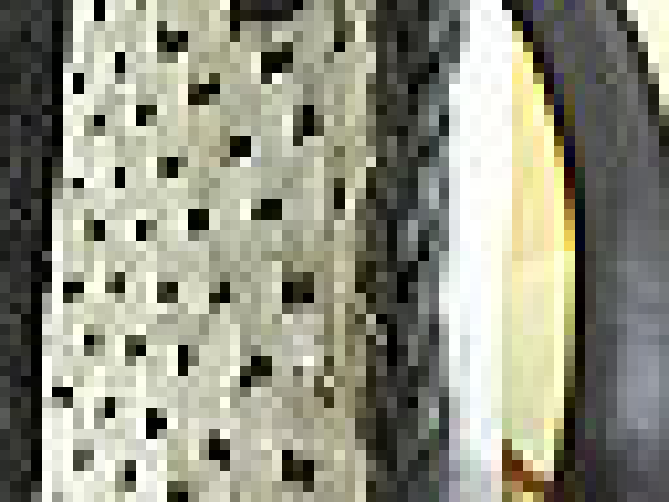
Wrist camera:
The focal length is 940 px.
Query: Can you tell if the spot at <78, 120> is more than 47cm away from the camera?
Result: nope
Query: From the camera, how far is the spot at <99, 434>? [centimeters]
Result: approx. 23.1cm
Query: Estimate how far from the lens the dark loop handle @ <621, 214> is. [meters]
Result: approx. 0.091m
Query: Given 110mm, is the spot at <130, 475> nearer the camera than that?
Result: nope
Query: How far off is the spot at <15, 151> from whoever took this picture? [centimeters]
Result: approx. 27.2cm
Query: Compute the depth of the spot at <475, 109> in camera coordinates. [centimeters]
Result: approx. 14.5cm
